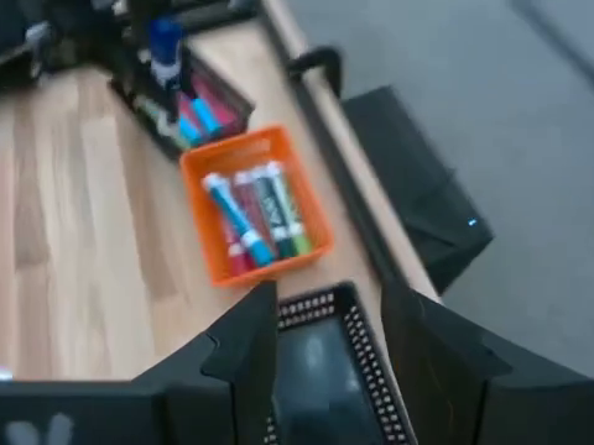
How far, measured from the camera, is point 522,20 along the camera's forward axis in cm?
180.8

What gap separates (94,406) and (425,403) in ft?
0.214

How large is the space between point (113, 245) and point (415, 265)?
12.52 inches

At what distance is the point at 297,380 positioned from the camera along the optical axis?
355mm

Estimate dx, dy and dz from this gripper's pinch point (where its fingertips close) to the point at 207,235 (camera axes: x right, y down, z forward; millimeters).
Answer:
(-95, -7, 275)

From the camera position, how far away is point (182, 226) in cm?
43.7

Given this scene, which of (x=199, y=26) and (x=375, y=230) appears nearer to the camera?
(x=375, y=230)

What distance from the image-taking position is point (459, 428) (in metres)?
0.067

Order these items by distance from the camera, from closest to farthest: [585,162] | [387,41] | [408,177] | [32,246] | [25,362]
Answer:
[25,362] → [32,246] → [408,177] → [585,162] → [387,41]

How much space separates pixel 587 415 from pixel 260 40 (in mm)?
598

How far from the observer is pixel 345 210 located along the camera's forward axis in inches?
17.09

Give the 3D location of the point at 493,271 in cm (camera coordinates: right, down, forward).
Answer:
(61.0, 15.2, 125.2)

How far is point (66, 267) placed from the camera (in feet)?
1.377

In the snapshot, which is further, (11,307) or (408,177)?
(408,177)

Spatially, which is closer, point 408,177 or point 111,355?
point 111,355

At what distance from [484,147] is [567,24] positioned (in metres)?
0.840

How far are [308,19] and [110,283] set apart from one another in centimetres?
178.8

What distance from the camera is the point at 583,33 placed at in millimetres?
1738

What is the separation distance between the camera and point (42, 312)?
0.398 m

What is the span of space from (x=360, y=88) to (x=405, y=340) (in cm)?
168.1

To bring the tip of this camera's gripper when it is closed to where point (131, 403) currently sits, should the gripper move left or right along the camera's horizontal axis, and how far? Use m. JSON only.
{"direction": "left", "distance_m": 0.024}

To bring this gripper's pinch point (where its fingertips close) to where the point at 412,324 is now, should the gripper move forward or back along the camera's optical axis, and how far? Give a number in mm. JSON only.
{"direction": "back", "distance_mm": 25}

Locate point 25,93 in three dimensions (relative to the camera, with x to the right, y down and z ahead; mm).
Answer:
(-373, -177, 540)

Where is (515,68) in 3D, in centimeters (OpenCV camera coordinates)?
(90.8, -64.1, 167.3)

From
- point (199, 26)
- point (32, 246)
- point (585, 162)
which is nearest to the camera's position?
point (32, 246)

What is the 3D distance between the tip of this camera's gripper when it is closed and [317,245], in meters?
0.285

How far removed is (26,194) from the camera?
0.464 meters
